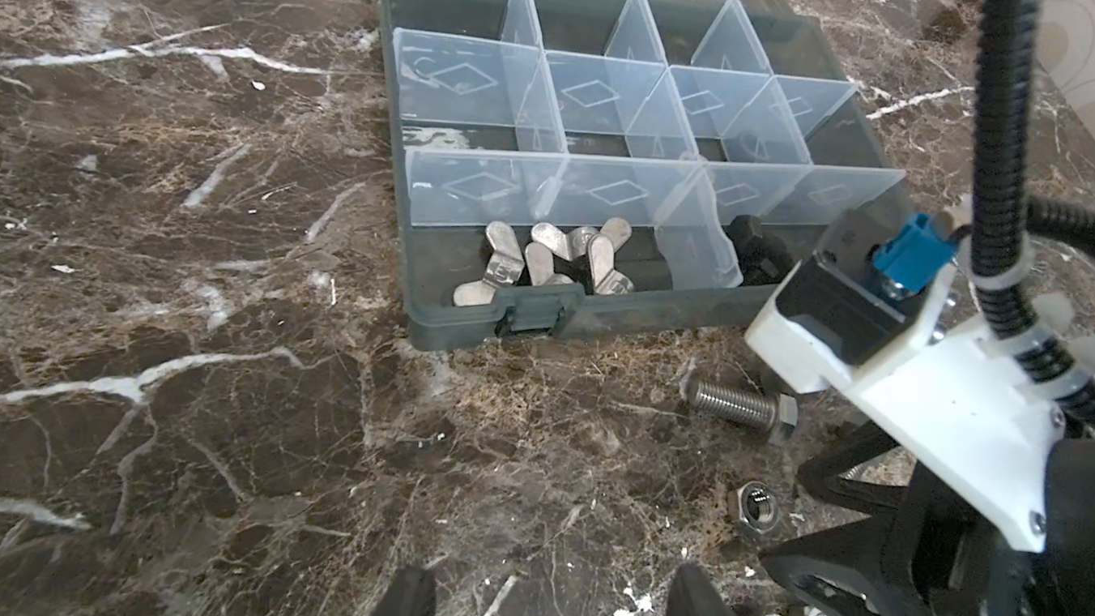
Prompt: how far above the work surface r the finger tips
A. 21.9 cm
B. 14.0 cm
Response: B

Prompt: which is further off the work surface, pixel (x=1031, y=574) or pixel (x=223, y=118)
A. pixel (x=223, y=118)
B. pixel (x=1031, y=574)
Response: B

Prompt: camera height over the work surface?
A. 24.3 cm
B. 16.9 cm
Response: A

